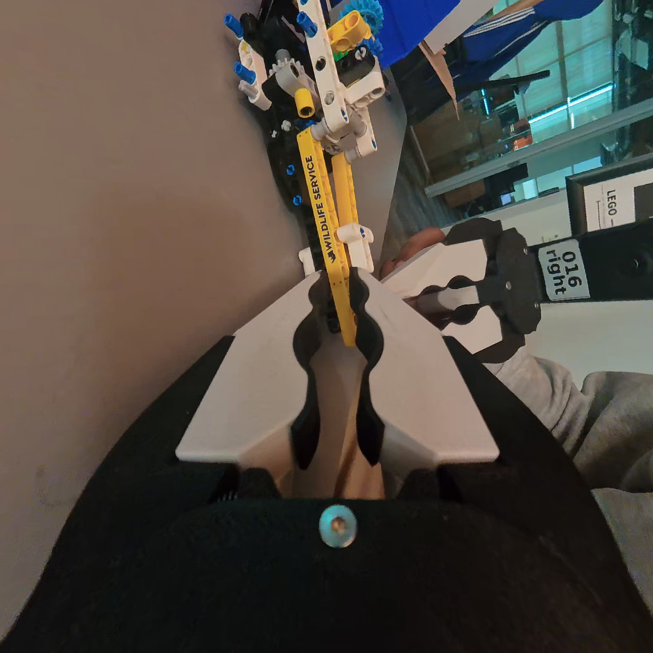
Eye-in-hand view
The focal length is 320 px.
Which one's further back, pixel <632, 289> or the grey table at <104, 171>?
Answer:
pixel <632, 289>
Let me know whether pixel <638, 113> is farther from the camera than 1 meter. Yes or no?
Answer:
yes
